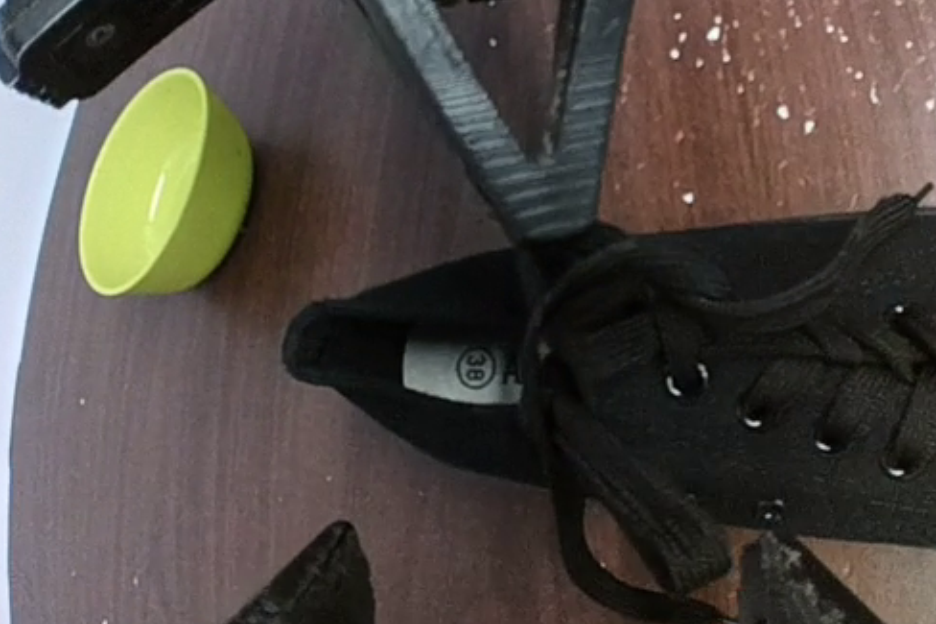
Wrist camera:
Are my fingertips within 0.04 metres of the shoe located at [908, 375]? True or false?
false
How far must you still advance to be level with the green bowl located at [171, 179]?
0.228 metres
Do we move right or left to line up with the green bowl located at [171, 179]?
left
